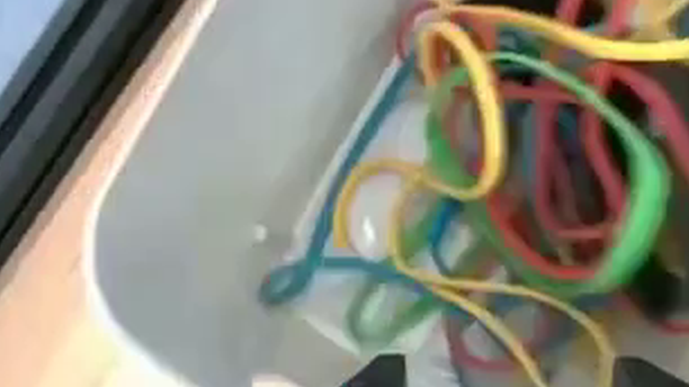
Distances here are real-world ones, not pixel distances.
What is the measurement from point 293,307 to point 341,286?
0.56 inches

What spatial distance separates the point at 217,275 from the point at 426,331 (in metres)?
0.06

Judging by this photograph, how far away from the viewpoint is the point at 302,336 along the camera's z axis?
0.20 metres

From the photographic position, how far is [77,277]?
0.23m

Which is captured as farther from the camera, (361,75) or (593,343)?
(361,75)

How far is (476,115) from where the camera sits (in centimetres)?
18.0

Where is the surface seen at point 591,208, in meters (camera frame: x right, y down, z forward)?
(0.057, 0.003, 0.165)

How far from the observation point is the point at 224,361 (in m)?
0.16

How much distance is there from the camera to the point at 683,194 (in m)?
0.15

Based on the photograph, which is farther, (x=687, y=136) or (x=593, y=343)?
(x=593, y=343)

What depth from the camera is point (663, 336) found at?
177 millimetres

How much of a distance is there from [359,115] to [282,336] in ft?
0.22

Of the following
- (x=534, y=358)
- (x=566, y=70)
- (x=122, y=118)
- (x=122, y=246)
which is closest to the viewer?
(x=122, y=246)

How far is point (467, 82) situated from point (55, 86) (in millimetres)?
130

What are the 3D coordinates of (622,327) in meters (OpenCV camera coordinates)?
(0.072, 0.034, 0.180)

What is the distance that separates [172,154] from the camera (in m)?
0.15

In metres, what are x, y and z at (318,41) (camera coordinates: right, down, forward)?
(-0.005, -0.035, 0.176)

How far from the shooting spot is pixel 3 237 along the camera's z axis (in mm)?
242

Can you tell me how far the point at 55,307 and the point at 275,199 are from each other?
3.43 inches

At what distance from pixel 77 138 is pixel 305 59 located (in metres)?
0.10

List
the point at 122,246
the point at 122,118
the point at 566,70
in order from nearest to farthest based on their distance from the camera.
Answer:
the point at 122,246 < the point at 566,70 < the point at 122,118

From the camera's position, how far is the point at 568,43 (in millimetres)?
158

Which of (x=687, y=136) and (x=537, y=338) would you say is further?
(x=537, y=338)
